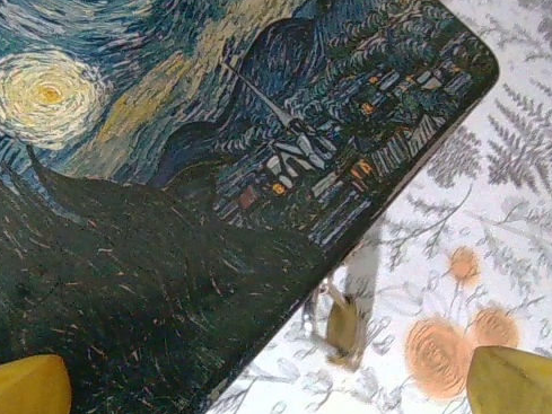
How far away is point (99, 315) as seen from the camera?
10.3 centimetres

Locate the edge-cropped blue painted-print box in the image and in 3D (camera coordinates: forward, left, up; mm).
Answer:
(120, 111), at (125, 45, 28)

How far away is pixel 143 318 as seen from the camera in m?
0.106

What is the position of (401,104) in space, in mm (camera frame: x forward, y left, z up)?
(154, -43, 36)

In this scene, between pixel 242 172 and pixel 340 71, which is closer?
pixel 242 172

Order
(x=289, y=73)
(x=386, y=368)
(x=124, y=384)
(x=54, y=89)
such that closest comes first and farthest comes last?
(x=124, y=384) < (x=54, y=89) < (x=289, y=73) < (x=386, y=368)

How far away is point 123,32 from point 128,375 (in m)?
0.100

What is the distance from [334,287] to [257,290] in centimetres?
11.0

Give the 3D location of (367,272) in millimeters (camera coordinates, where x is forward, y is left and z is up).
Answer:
(229, -47, -34)

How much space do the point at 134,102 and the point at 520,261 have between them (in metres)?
0.242

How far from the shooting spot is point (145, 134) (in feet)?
0.408

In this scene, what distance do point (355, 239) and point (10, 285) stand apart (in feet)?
0.300

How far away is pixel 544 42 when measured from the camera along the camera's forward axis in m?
0.362

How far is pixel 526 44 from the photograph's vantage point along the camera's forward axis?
0.354 m

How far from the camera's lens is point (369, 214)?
0.442ft

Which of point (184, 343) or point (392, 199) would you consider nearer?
point (184, 343)

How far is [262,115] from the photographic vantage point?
13.8 centimetres

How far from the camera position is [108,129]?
122 mm
